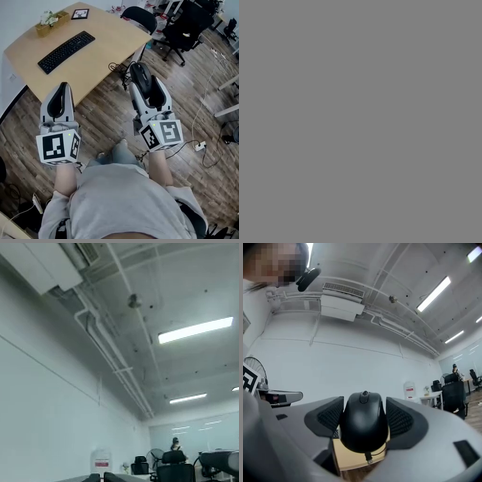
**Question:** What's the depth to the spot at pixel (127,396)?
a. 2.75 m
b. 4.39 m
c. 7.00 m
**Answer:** b

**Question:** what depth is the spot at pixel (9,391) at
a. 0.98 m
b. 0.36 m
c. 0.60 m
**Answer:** a

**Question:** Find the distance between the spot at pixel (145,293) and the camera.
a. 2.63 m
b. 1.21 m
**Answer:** a

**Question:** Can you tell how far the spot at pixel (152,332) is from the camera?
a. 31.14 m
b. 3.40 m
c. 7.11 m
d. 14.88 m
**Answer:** b

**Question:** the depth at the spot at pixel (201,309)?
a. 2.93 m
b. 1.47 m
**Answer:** a

